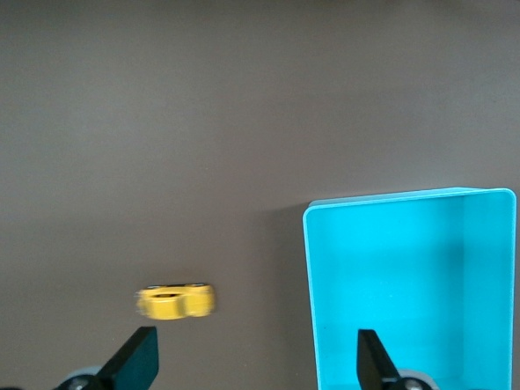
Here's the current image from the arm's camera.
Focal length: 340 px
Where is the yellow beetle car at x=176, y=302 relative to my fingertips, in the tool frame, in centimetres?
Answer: 14.2 centimetres left, 11.0 centimetres down, 32.6 centimetres forward.
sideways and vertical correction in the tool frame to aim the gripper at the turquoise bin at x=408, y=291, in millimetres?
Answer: 201 millimetres right, 97 millimetres down.
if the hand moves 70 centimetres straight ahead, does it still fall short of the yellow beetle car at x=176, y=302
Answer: No.
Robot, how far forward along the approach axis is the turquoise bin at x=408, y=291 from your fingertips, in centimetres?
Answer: 32.9 centimetres.
